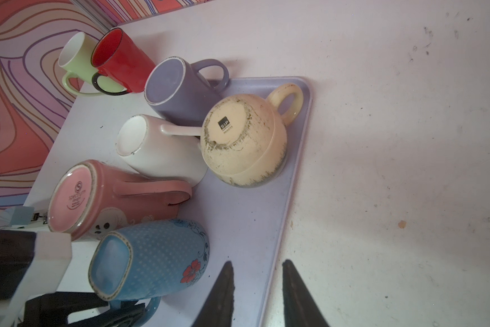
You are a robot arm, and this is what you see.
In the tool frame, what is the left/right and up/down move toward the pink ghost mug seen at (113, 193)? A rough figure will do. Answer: The alignment correction needed for the pink ghost mug seen at (113, 193) in the gripper's frame is 15 centimeters left and 3 centimeters down.
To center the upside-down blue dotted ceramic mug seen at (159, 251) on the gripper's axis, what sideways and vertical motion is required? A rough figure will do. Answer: It's 9 centimeters left and 7 centimeters down in the gripper's frame.
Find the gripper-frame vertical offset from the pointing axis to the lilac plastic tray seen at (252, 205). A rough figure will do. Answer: The TCP, moving up or down in the gripper frame to center on the lilac plastic tray seen at (252, 205), needs to go 7 centimeters down.
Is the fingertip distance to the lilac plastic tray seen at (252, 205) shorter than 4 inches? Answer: No
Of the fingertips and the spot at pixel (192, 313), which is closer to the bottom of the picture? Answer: The spot at pixel (192, 313) is closer to the bottom edge than the fingertips.
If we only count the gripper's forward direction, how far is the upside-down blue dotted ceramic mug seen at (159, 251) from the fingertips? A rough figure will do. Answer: Around 7 centimeters forward.
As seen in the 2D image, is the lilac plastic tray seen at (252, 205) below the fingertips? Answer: No.
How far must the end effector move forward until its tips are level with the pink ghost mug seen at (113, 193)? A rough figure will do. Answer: About 11 centimeters, forward only.
